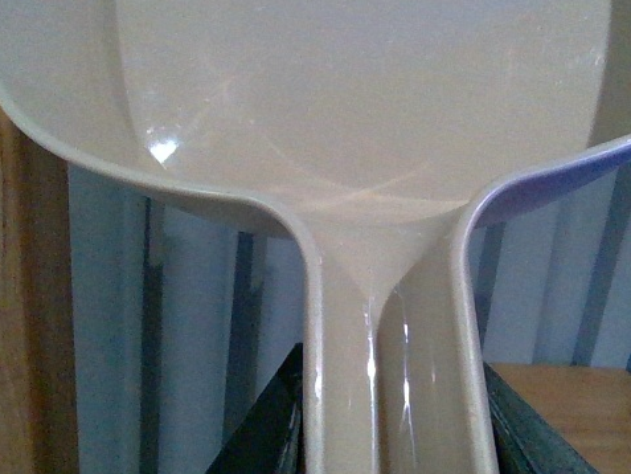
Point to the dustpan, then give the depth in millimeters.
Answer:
(363, 85), 186 millimeters

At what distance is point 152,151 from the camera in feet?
0.622

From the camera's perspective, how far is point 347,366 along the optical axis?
3.30 inches

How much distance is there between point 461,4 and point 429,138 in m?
0.053

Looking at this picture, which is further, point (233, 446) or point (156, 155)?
point (156, 155)

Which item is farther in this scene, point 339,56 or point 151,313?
point 151,313

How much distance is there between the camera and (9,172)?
27.1 cm

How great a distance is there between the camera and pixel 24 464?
1.004ft

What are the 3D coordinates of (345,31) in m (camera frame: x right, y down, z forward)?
(0.011, -0.074, 0.192)

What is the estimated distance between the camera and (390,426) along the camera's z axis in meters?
0.085

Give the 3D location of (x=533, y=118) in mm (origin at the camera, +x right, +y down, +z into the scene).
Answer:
(72, -39, 172)

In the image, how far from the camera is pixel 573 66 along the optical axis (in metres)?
0.176

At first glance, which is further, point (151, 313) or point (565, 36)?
point (151, 313)

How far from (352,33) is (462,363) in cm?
14.8

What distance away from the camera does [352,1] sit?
0.635 feet

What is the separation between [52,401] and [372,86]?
26.4 centimetres

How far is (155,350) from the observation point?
0.763 m

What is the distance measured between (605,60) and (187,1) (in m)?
0.153
